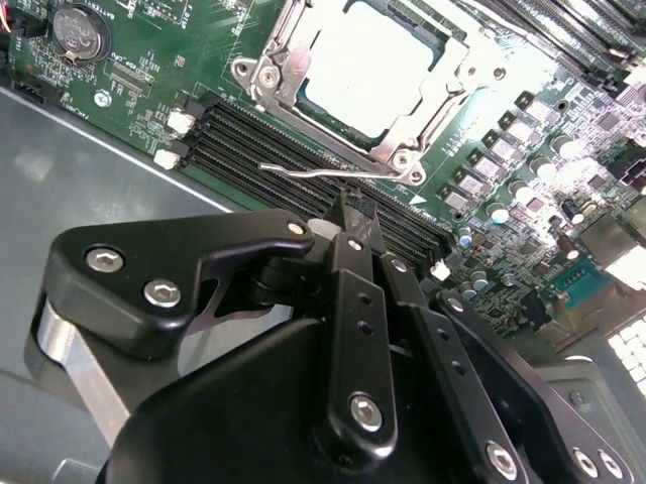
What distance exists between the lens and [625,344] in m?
0.184

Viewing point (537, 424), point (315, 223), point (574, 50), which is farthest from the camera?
point (574, 50)

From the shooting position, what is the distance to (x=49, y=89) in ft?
0.609

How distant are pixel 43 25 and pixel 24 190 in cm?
7.5

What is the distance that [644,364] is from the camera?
173mm

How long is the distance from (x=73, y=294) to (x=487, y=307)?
0.221 m

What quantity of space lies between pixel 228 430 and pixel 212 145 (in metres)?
0.154

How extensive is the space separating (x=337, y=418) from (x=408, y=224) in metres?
0.156

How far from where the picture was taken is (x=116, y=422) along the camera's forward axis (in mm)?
64

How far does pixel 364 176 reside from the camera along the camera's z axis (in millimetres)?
180

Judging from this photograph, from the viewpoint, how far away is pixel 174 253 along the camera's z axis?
0.084 meters

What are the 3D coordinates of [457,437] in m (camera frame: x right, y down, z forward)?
(0.023, 0.034, 0.068)

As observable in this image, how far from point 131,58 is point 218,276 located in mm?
134

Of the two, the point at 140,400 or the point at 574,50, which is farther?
the point at 574,50

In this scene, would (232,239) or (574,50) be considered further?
(574,50)

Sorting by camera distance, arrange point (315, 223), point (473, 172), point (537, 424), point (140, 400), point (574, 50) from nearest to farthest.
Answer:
point (140, 400) → point (537, 424) → point (315, 223) → point (574, 50) → point (473, 172)

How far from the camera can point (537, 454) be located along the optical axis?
0.086 metres

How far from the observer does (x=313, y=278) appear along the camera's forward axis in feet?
0.376

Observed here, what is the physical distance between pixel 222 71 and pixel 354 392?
0.508 feet

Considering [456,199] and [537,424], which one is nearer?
[537,424]

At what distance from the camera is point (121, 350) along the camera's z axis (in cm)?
7.0

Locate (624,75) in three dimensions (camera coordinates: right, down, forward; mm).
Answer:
(114, -62, 148)

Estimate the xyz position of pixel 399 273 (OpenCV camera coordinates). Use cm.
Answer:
(2.4, 1.1, 12.3)
